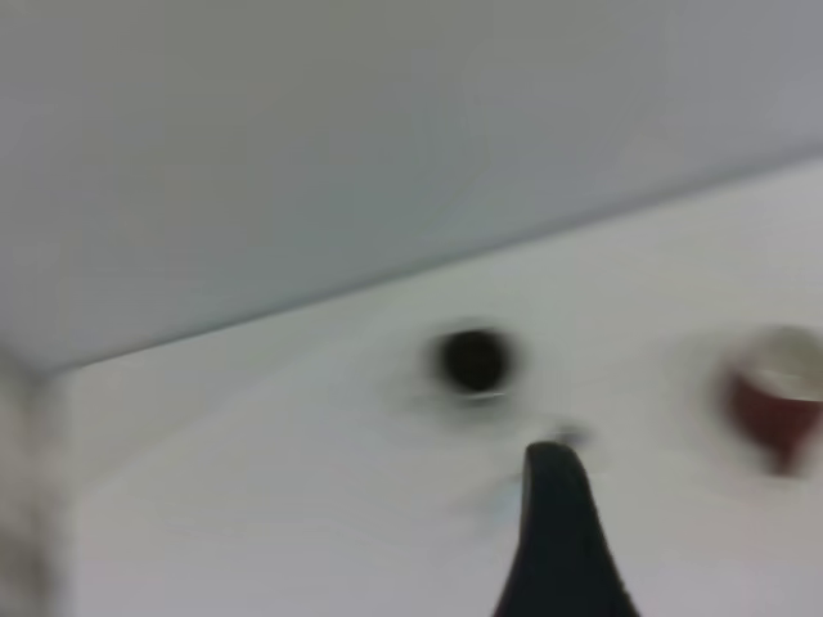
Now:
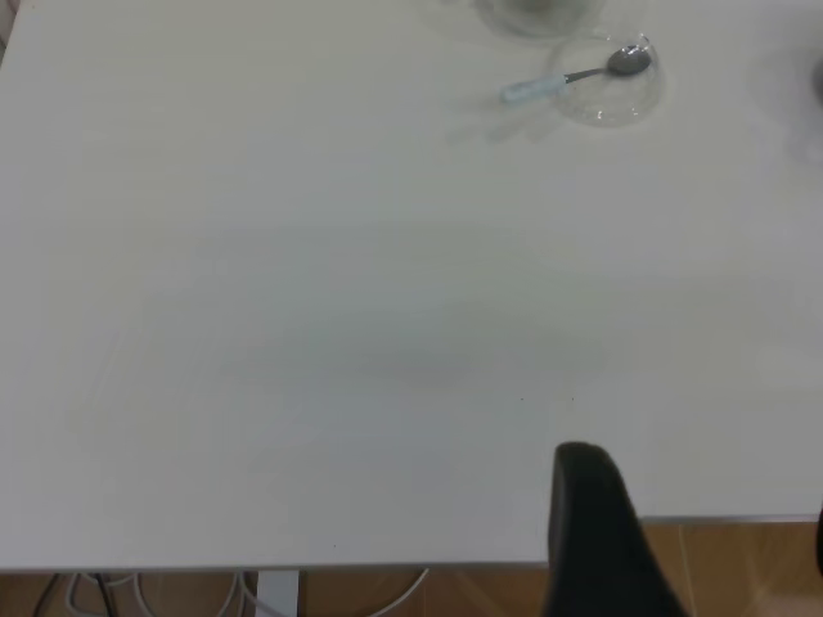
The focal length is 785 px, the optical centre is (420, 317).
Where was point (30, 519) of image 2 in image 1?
out of view
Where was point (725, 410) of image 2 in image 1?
out of view
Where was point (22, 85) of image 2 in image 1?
[81, 595]
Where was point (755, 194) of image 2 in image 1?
[711, 551]
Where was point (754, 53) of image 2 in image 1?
[673, 411]
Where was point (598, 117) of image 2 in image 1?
hidden
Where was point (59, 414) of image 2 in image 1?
out of view
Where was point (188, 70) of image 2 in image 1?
[218, 543]
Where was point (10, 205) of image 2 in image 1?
out of view
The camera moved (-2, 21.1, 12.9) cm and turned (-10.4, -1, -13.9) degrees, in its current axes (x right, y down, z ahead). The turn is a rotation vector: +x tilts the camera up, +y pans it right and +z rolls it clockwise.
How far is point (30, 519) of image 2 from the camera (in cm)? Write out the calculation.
Same point in image 1: out of view, so can't triangulate
Depth by eye ≈ 45.5 cm
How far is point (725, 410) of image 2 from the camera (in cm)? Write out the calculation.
Same point in image 1: out of view, so can't triangulate
Depth by eye ≈ 48.3 cm
